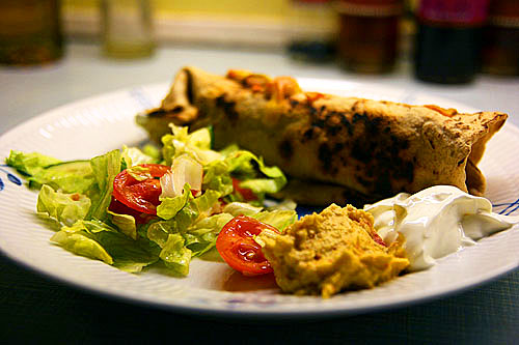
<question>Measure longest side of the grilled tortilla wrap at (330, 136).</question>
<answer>About 15.9 cm</answer>
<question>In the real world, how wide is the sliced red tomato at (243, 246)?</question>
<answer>About 2.4 cm</answer>
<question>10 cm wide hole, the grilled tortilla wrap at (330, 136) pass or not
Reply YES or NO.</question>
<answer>YES</answer>
